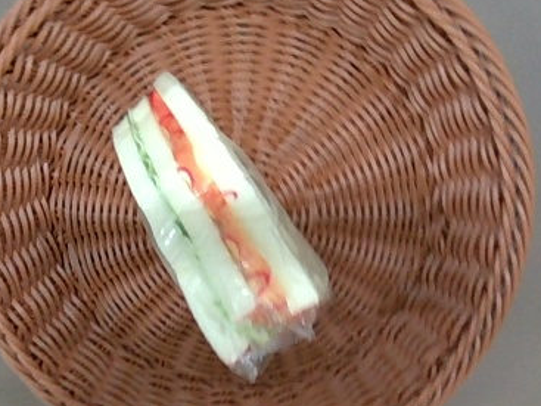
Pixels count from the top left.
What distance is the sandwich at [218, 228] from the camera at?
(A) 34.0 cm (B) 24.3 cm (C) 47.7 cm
B

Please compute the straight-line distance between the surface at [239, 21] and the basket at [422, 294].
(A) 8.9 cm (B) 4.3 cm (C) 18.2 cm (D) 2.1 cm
C

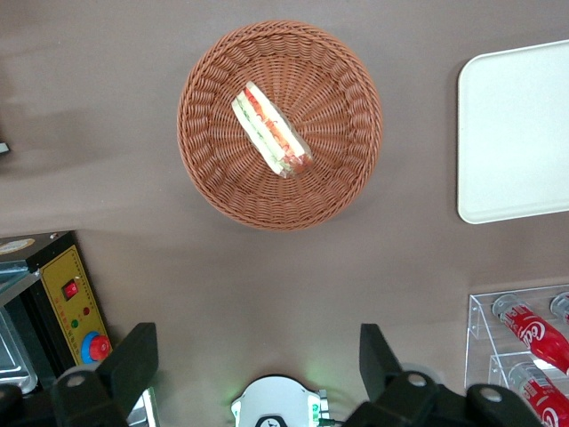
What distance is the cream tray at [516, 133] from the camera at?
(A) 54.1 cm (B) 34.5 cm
A

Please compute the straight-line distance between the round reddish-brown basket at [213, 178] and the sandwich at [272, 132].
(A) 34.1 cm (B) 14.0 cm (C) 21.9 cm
B

